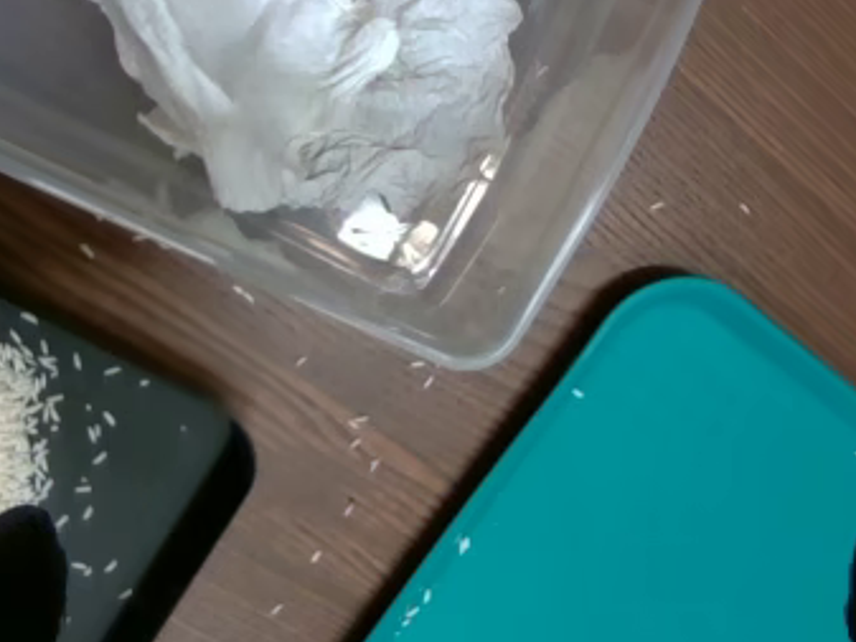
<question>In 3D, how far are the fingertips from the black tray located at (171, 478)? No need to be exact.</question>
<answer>28 cm.</answer>
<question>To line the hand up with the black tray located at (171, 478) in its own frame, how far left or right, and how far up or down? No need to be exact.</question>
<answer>12 cm to the left, then 16 cm down.</answer>
